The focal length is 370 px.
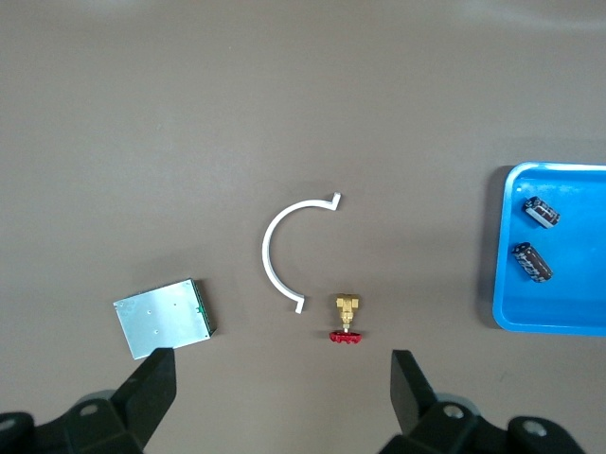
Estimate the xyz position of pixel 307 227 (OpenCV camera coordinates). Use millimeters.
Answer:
(2, -6, 590)

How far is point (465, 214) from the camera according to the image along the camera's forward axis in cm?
58.4

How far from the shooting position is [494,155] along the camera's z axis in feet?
1.89

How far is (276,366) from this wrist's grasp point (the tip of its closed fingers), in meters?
0.48

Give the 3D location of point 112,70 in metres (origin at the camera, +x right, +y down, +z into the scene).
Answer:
(-0.306, -0.254, 0.573)

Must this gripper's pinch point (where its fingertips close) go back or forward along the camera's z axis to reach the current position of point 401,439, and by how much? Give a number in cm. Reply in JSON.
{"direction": "back", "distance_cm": 7.8}

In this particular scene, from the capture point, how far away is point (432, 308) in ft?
1.96

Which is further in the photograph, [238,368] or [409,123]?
[238,368]

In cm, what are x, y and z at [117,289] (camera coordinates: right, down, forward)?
(-31.1, 9.7, 60.4)

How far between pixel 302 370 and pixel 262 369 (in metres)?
0.07

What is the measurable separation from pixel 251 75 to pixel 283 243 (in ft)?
0.88

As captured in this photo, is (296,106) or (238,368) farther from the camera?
(238,368)

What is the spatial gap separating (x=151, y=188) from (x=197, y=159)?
0.09 m

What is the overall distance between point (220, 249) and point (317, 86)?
301 mm

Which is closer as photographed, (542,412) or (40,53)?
(40,53)

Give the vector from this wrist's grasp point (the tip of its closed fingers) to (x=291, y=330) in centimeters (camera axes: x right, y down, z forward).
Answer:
(-1.4, 10.2, 44.1)

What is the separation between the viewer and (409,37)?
56.2 centimetres

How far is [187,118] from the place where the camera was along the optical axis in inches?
22.77

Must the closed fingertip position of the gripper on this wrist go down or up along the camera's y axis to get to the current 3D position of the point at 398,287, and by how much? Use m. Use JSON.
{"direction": "down", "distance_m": 0.029}

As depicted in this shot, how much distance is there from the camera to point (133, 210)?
59.2 cm

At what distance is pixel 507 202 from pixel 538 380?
1.012 feet

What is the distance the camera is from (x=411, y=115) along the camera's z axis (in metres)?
0.57

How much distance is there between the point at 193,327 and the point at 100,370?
19.9cm

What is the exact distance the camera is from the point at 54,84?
0.58 m

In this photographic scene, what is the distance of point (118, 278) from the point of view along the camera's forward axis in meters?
0.60
